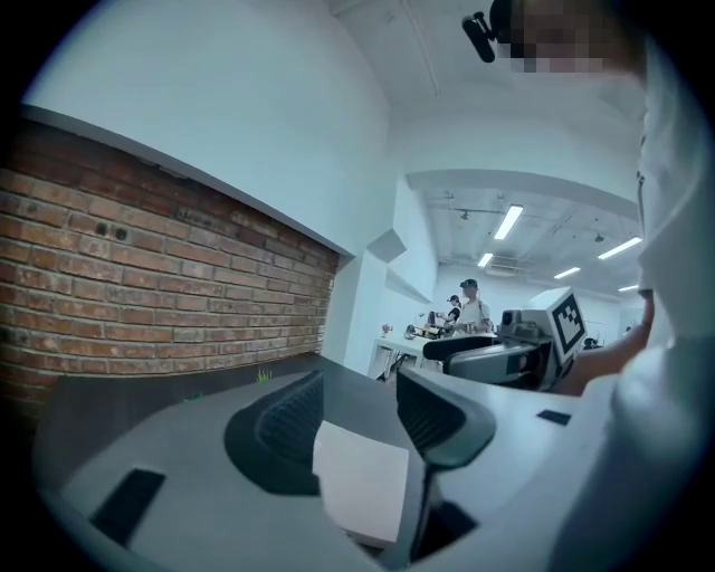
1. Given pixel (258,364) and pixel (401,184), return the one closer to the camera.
pixel (258,364)
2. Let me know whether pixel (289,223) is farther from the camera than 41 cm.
yes
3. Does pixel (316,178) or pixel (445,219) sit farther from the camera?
pixel (445,219)
